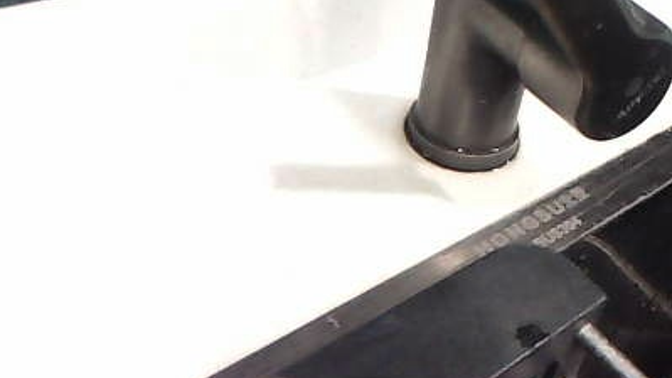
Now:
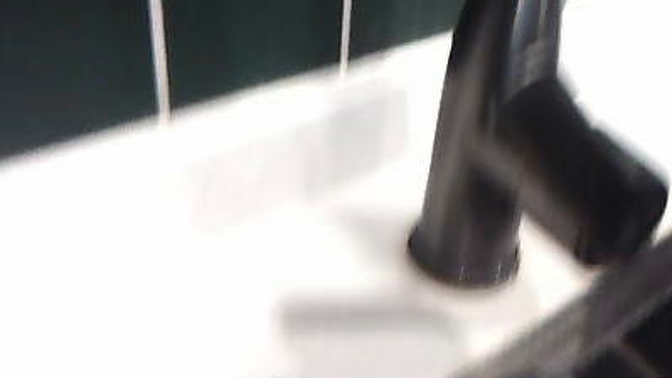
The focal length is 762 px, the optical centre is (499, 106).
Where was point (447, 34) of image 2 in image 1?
out of view
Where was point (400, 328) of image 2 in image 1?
[394, 201]
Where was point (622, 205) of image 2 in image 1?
[627, 56]
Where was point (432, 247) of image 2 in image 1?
[429, 126]
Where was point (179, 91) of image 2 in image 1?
out of view
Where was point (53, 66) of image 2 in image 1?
out of view
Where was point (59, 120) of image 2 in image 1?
out of view
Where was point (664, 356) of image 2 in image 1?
[663, 252]
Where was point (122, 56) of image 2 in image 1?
out of view
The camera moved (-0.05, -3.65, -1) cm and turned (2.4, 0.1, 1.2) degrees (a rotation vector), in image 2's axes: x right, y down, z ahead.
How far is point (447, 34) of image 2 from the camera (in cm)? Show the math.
Same point in image 1: out of view, so can't triangulate
Depth ≈ 37.1 cm
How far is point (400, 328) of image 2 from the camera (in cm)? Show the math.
Same point in image 1: (394, 201)
Lens distortion: small
Without the rotation = (394, 201) rotated by (-2.4, -0.1, -1.2) degrees = (394, 236)
Parallax in y = 236 − 328 = -92 px
Pixels from centre = 236 − 106 = 130 px
Depth = (focal length × move down − pixels from centre × move ahead) / parallax = (762 × (-3.65) − 130 × (-1)) / (-92) = (-2781.3 − (-130)) / (-92) = -2651.3 / (-92) = 28.8 cm
